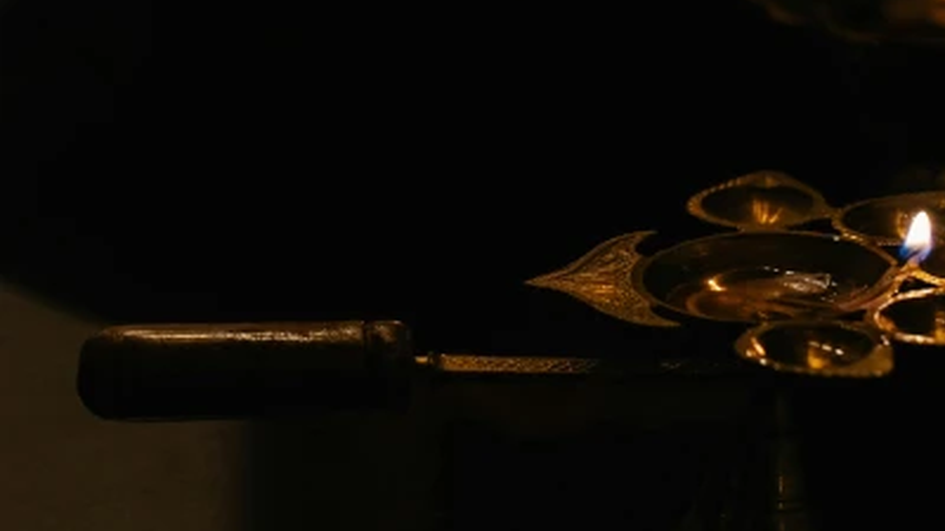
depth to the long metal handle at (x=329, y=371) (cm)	60.9
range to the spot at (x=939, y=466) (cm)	68.4
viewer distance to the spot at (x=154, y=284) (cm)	75.4
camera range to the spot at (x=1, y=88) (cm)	84.3
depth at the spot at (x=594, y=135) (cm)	80.4
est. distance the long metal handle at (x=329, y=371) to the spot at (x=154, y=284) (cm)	15.4
